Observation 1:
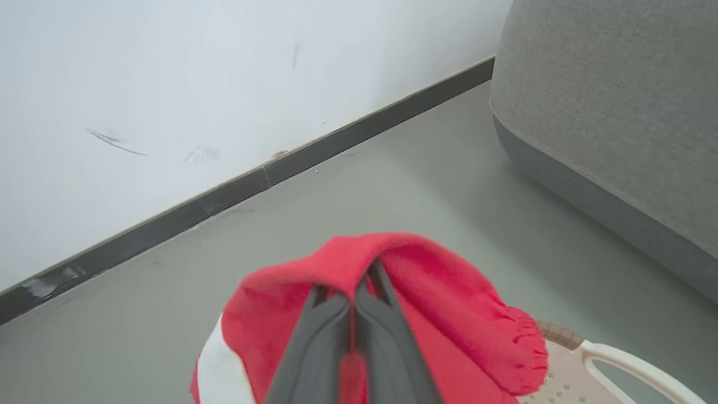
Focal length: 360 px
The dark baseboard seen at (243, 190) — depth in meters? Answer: About 0.611 m.
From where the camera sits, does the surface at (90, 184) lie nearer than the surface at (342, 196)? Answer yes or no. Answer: yes
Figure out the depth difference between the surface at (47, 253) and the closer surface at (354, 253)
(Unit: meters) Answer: It's 0.391 m farther away.
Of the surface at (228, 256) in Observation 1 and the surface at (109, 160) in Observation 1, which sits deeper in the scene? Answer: The surface at (228, 256) in Observation 1, I'd say.
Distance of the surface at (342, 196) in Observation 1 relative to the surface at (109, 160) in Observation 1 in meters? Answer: Approximately 0.334 m.
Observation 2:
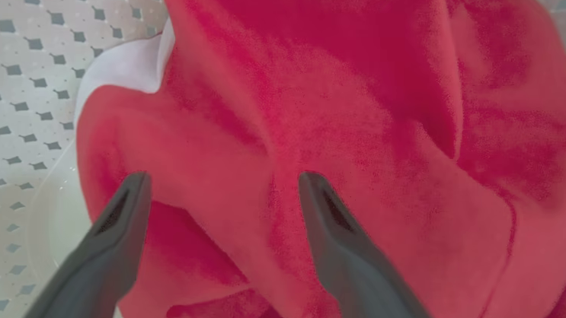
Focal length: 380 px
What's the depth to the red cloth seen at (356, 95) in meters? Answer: Its depth is about 0.143 m.
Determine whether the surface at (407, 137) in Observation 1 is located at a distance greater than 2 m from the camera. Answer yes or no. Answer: no
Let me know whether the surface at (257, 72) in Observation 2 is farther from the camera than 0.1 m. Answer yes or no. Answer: yes
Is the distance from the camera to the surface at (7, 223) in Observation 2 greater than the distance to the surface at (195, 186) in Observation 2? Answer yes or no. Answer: yes
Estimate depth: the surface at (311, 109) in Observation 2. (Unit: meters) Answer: Around 0.143 m.
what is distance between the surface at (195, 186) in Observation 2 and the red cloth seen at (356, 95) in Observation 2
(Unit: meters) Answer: They're about 0.069 m apart.
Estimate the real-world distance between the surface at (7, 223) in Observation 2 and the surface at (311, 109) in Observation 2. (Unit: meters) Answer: Somewhere around 0.161 m.
